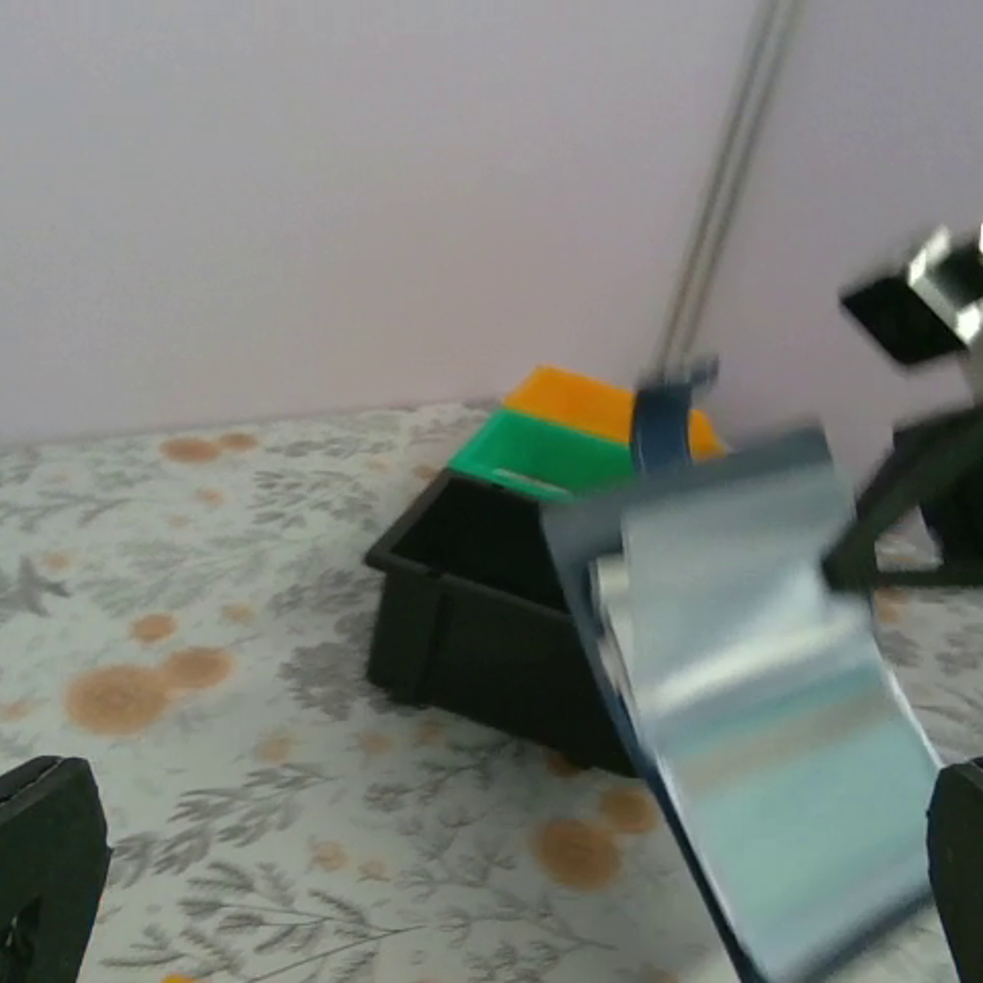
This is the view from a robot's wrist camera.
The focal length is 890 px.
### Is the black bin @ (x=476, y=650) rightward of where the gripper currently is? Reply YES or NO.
NO

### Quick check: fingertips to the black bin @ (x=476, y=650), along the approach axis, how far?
The black bin @ (x=476, y=650) is 278 mm ahead.

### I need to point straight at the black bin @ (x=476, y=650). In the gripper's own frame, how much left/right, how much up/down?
It's 18 mm left and 176 mm down.

